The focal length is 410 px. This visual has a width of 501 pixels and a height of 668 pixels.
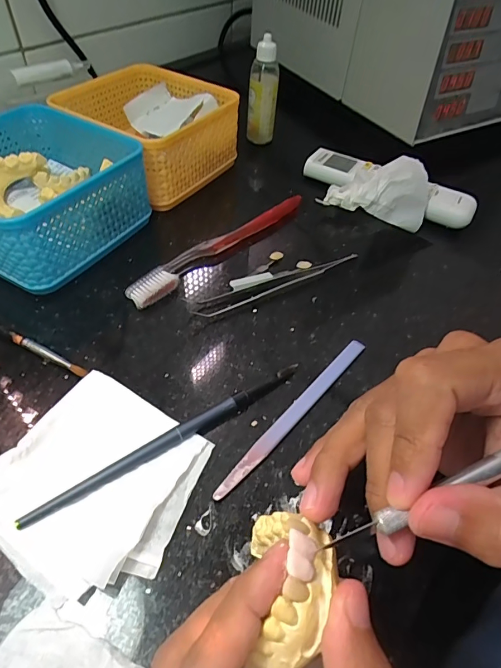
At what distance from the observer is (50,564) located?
0.595ft

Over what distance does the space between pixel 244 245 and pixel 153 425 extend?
0.175 m

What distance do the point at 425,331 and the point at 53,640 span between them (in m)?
0.271

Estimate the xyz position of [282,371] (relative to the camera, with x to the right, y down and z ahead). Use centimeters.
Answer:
(2.0, 2.3, 25.4)

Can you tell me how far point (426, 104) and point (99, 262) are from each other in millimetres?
386

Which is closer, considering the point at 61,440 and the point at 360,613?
the point at 360,613

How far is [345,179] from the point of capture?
0.430m

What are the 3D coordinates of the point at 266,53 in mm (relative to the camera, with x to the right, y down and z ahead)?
(17, -293, 427)

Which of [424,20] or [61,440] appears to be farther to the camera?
[424,20]

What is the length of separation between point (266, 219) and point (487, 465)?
0.865 feet

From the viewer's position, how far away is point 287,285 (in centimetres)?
30.7

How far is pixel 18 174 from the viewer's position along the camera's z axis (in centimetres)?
33.5

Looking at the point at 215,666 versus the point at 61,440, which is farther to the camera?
the point at 61,440

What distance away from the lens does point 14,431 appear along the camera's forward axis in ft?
0.738

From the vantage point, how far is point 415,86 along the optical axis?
457 mm

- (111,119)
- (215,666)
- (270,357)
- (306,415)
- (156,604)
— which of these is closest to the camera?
(215,666)

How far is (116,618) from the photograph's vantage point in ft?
0.575

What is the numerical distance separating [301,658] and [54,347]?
0.713 feet

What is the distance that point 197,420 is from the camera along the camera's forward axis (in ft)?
0.751

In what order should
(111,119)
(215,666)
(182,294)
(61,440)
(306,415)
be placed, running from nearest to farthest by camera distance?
(215,666) → (61,440) → (306,415) → (182,294) → (111,119)

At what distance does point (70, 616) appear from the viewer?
0.174 meters

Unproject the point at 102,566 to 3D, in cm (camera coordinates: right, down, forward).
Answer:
(-6.4, 10.1, 17.8)

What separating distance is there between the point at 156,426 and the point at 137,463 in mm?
23
